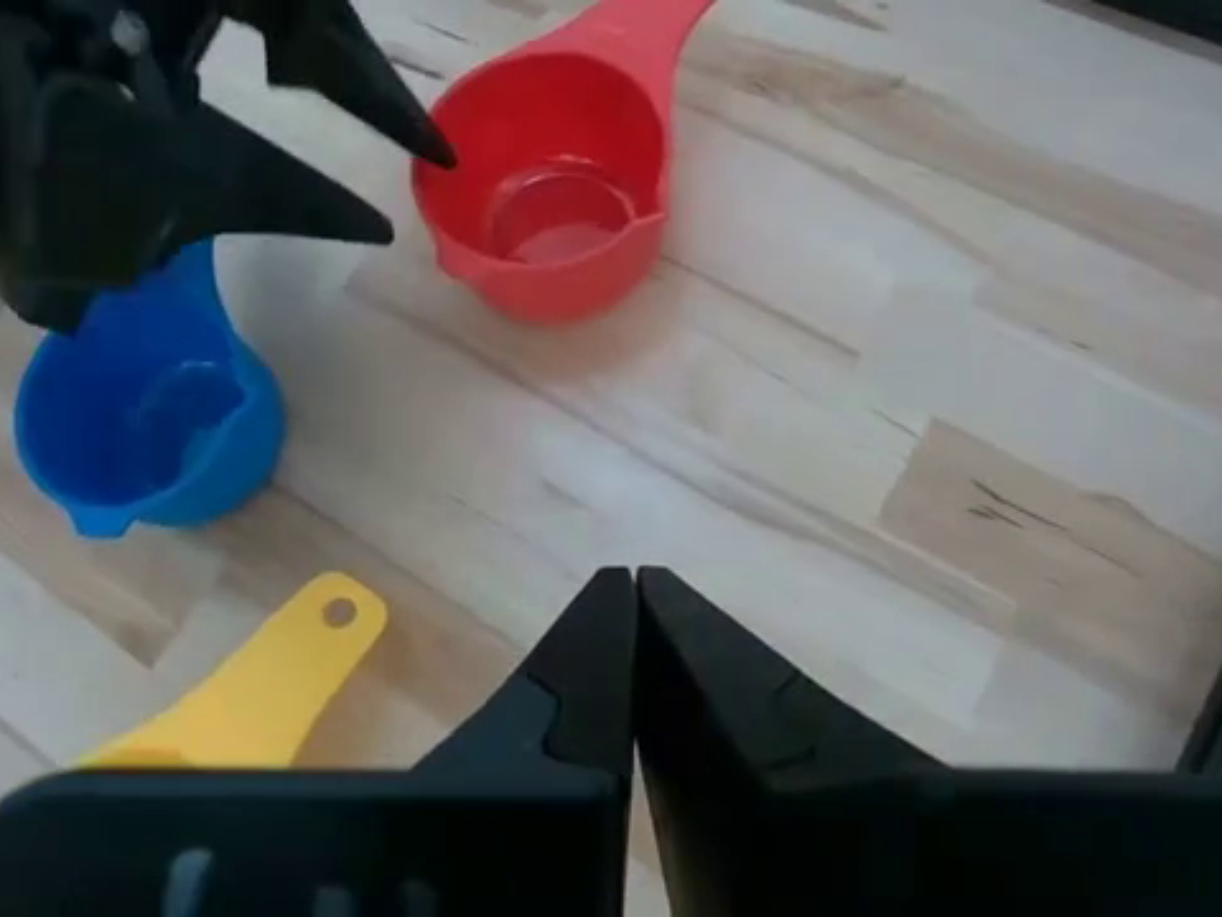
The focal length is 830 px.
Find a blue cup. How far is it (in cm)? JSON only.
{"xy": [148, 398], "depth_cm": 30.8}
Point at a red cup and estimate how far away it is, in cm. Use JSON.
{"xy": [543, 212], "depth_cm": 31.2}
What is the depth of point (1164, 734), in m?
0.246
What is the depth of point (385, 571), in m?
0.292
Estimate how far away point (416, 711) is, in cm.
27.7
